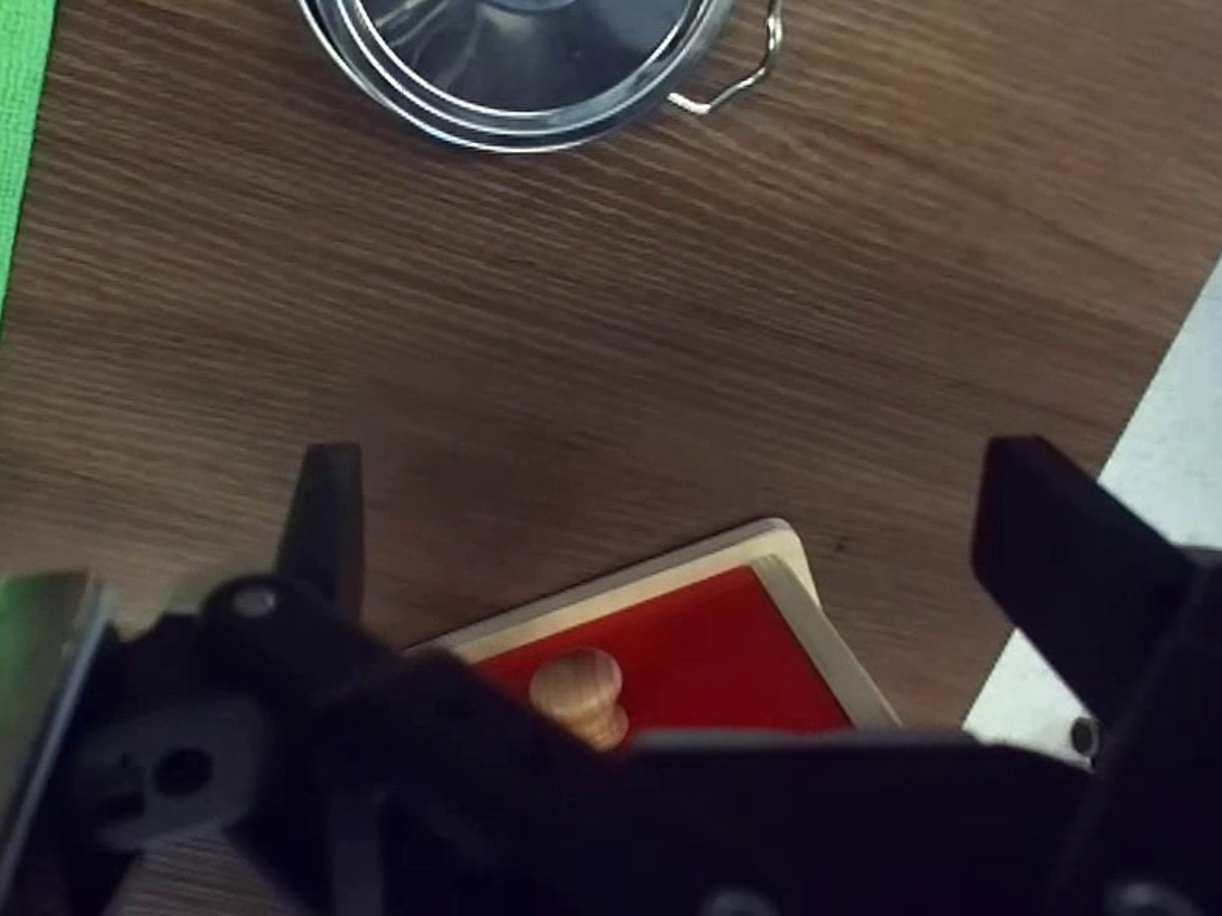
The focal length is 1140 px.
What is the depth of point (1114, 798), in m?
0.08
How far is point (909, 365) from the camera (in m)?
0.33
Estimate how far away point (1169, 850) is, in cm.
7.3
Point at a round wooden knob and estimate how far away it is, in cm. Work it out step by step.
Location: (576, 685)
Edges: (546, 665), (625, 716)
Size in the image = √((625 − 546)² + (716 − 665)²) = 94 px
True size ≈ 2.4 cm
Depth = focal length × true size / size in the image = 1140 × 2.4 / 94 = 29.1 cm
